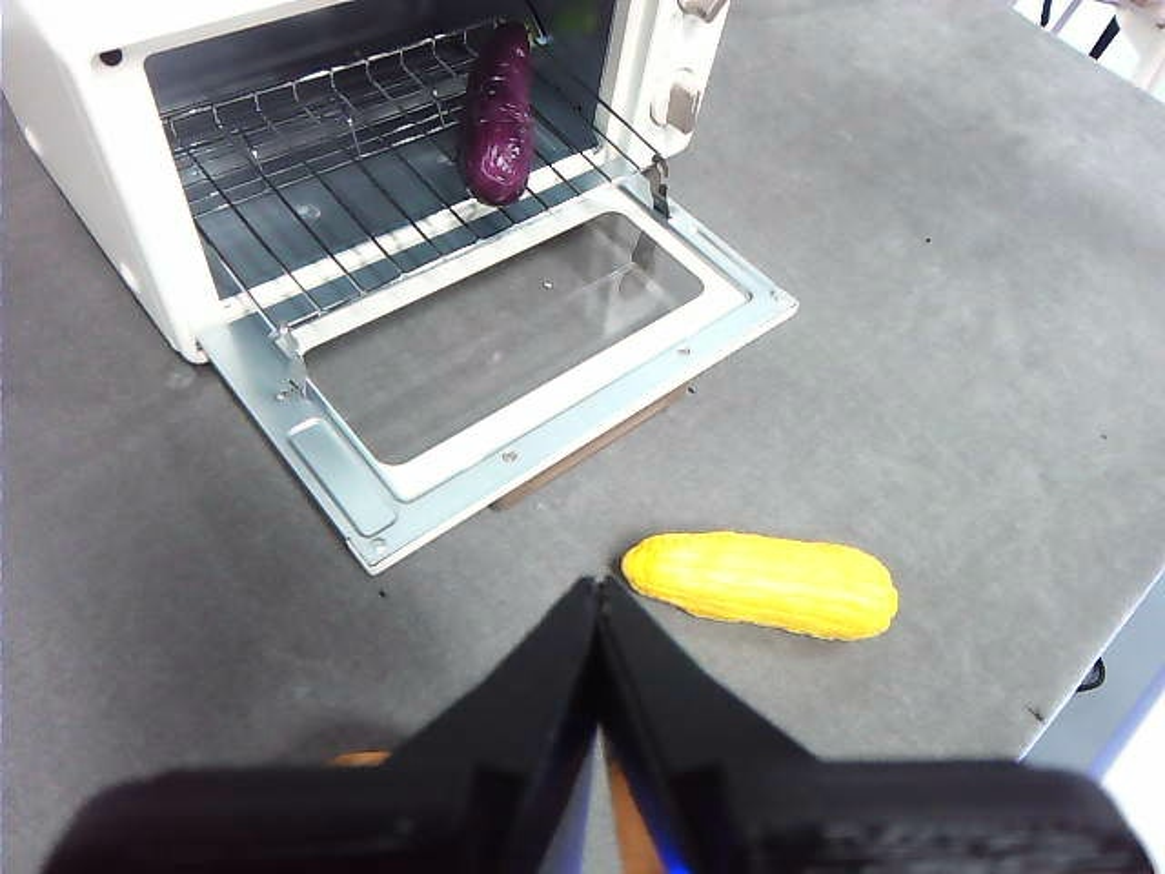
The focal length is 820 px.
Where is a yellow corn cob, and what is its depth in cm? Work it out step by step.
Location: (761, 581)
Opposite edges: (619, 564), (899, 599)
Size in the image = sqrt((899 - 619)^2 + (599 - 564)^2) = 282 px
True size ≈ 13.8 cm
Distance = focal length * true size / size in the image = 820 * 13.8 / 282 = 40.1 cm
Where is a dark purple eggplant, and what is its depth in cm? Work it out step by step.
Location: (497, 121)
Opposite edges: (464, 108), (532, 117)
Size in the image = sqrt((532 - 464)^2 + (117 - 108)^2) = 69 px
True size ≈ 4.0 cm
Distance = focal length * true size / size in the image = 820 * 4.0 / 69 = 47.5 cm
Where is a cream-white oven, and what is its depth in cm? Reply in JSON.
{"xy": [73, 108], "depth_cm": 31.8}
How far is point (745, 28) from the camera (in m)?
0.746
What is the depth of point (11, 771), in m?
0.337
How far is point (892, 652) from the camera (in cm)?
42.4
